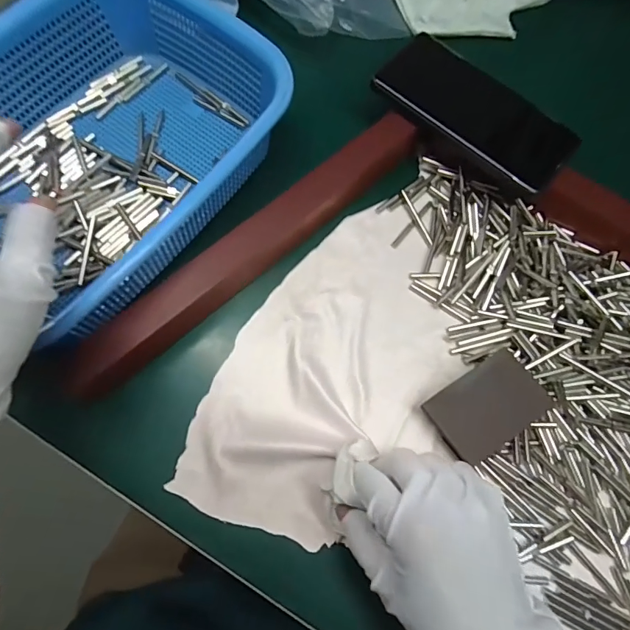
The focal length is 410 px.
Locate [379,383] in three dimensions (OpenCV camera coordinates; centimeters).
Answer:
(4.8, 5.1, 30.3)

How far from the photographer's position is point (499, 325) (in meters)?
0.310

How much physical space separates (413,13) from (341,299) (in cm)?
30.1

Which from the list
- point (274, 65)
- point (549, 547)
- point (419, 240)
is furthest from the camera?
point (419, 240)

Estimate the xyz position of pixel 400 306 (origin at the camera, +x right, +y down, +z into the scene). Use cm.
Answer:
(6.8, -0.7, 32.4)

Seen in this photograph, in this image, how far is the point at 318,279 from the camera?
327mm

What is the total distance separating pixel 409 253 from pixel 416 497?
193 mm

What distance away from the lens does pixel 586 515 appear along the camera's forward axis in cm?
27.7

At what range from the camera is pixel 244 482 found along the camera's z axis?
28.0 centimetres

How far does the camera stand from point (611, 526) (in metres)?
0.275

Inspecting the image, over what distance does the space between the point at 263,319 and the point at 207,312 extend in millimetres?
41

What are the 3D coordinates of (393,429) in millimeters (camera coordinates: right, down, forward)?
(56, 81, 291)

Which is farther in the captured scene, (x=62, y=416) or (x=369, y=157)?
(x=369, y=157)

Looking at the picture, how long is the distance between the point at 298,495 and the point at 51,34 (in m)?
0.394

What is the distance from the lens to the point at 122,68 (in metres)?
0.367

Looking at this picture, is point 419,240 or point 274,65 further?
point 419,240

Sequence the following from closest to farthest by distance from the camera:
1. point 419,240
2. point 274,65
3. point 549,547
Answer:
point 549,547, point 274,65, point 419,240

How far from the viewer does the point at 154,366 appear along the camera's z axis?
0.312 meters

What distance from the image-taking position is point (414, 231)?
341mm

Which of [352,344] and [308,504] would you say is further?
[352,344]

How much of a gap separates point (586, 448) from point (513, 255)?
148 millimetres

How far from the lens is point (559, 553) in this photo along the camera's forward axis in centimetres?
26.9

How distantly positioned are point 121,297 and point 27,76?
200 millimetres
